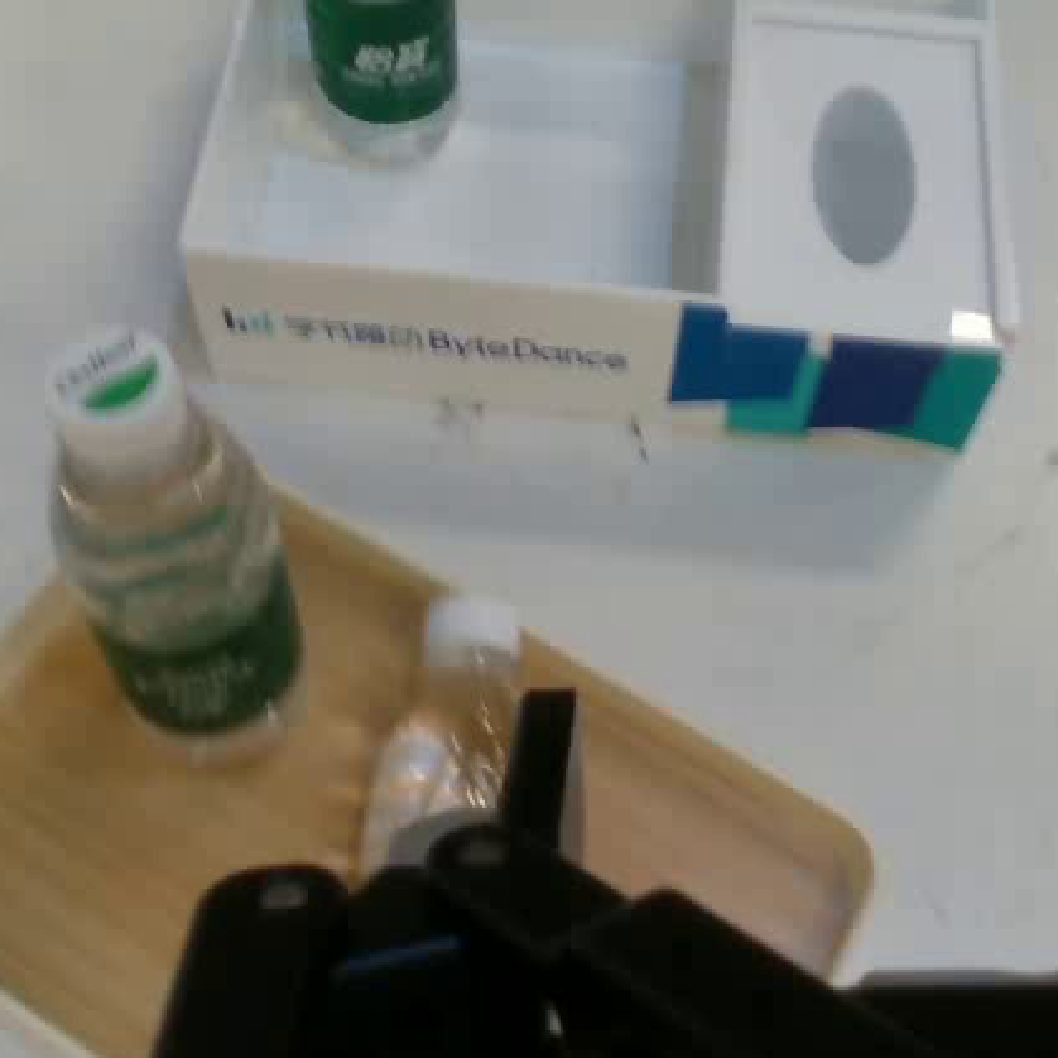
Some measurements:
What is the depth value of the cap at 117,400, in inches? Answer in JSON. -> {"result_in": 14.7}
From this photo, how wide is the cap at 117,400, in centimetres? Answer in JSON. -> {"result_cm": 3.1}
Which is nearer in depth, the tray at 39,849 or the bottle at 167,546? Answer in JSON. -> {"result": "bottle"}
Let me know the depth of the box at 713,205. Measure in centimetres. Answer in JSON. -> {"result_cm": 61.8}
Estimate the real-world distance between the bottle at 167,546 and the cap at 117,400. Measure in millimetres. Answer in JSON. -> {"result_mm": 51}
